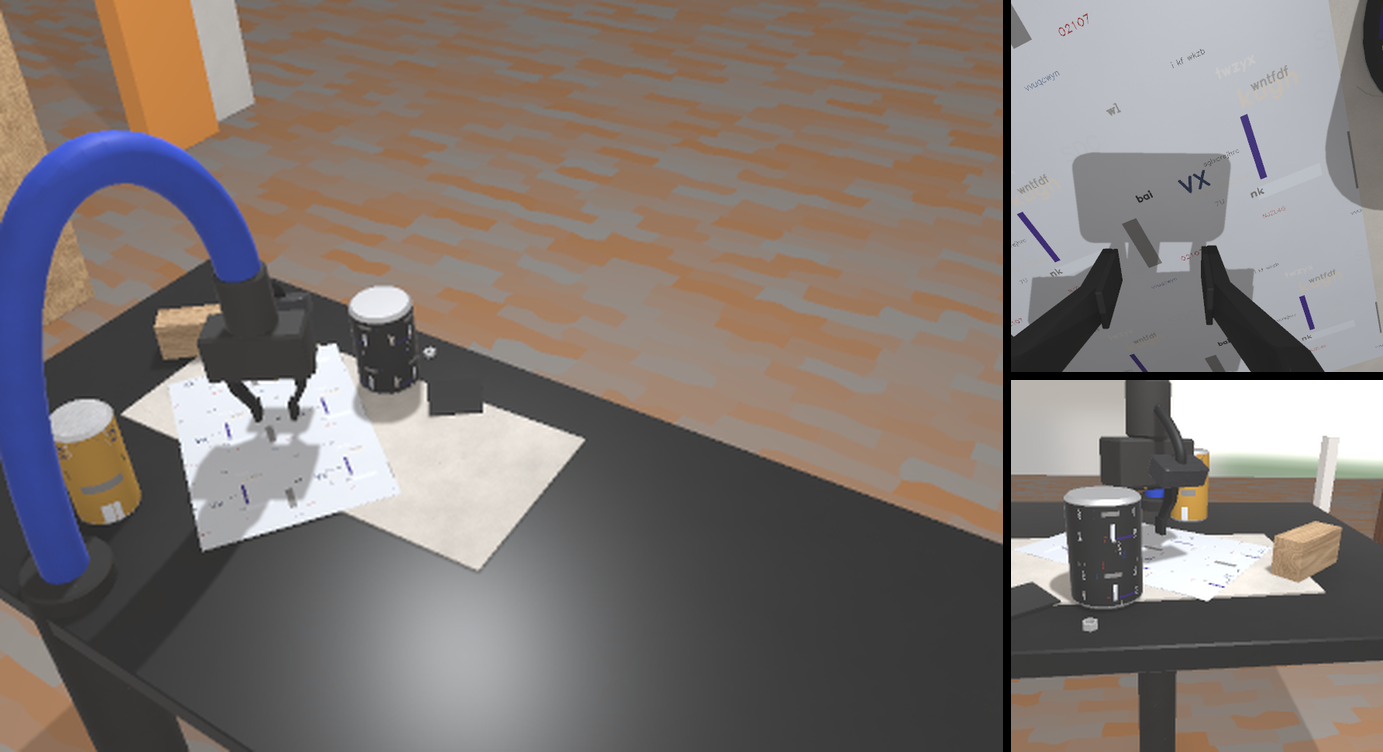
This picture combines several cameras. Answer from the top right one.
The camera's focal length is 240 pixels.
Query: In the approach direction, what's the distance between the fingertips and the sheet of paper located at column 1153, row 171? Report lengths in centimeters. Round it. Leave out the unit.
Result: 2
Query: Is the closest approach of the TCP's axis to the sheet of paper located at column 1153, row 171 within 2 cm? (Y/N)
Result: N
